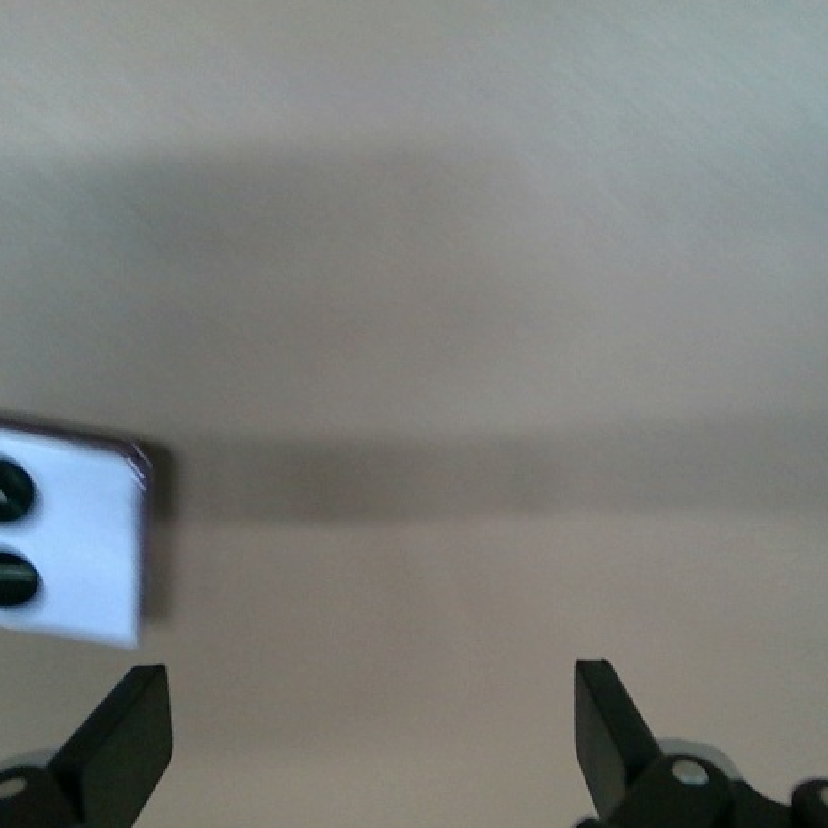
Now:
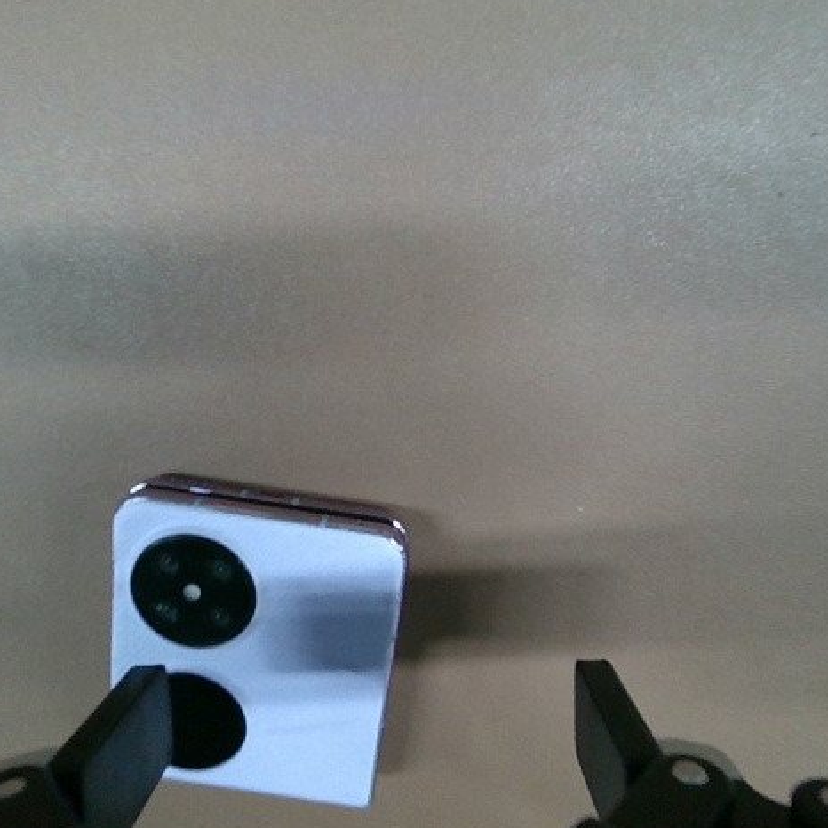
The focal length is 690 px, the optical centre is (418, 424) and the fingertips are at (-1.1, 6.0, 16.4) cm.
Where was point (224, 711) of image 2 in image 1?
[24, 571]
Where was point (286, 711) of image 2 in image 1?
[67, 572]
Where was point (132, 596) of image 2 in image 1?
out of view
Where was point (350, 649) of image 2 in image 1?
[105, 533]
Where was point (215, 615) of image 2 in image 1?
[13, 508]
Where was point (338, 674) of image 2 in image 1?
[99, 549]
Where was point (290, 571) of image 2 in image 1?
[61, 480]
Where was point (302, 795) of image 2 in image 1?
[87, 628]
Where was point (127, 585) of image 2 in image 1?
out of view
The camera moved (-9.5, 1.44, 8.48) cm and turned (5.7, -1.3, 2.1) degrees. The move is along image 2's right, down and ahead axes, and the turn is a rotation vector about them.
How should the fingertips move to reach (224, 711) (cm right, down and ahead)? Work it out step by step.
In image 1: (24, 571)
Lens distortion: small
Corrected for the turn = (24, 571) rotated by (-5.7, 1.3, -2.1) degrees = (41, 657)
Shift in x = 41 − 224 = -183 px
Pixels from centre = 41 − 418 = -377 px
Depth = (focal length × move right − pixels from centre × move ahead) ÷ shift = (690 × (-9.5) − (-377) × 8.48) ÷ (-183) = (-6555 − (-3196.96)) ÷ (-183) = -3358.04 ÷ (-183) = 18.3 cm
Right of the camera = (x − centre x) × depth ÷ focal length = (224 − 418) × 18.3 ÷ 690 = -5.1 cm
Down from the camera = (y − centre y) × depth ÷ focal length = (711 − 424) × 18.3 ÷ 690 = 7.6 cm
Offset = (right, down, depth) − fingertips = (-5.1, 7.6, 18.3) − (-1.1, 6.0, 16.4) = (-4.0, 1.6, 1.9) cm
Is that point where the fingertips would close? no
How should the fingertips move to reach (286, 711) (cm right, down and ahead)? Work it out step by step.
In image 1: (67, 572)
Lens distortion: small
Corrected for the turn = (67, 572) rotated by (-5.7, 1.3, -2.1) degrees = (84, 656)
Shift in x = 84 − 286 = -202 px
Pixels from centre = 84 − 418 = -334 px
Depth = (focal length × move right − pixels from centre × move ahead) ÷ shift = (690 × (-9.5) − (-334) × 8.48) ÷ (-202) = (-6555 − (-2832.32)) ÷ (-202) = -3722.68 ÷ (-202) = 18.4 cm
Right of the camera = (x − centre x) × depth ÷ focal length = (286 − 418) × 18.4 ÷ 690 = -3.5 cm
Down from the camera = (y − centre y) × depth ÷ focal length = (711 − 424) × 18.4 ÷ 690 = 7.7 cm
Offset = (right, down, depth) − fingertips = (-3.5, 7.7, 18.4) − (-1.1, 6.0, 16.4) = (-2.4, 1.7, 2.0) cm
Is that point where the fingertips would close? no
